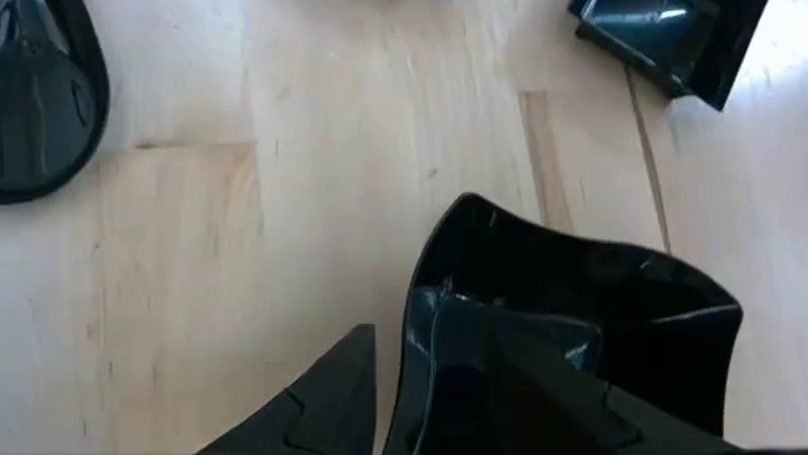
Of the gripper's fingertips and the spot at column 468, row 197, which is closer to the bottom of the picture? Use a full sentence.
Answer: The gripper's fingertips are nearer the bottom of the picture than the spot at column 468, row 197.
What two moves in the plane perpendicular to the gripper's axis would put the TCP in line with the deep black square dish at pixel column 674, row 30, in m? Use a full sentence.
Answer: Shift 0.088 m right and 0.071 m up.
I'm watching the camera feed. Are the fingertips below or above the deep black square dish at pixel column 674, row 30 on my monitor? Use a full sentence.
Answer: In the image, the fingertips are below the deep black square dish at pixel column 674, row 30.
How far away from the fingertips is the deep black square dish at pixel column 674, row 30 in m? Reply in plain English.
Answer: Distance from the fingertips to the deep black square dish at pixel column 674, row 30: 0.150 m.
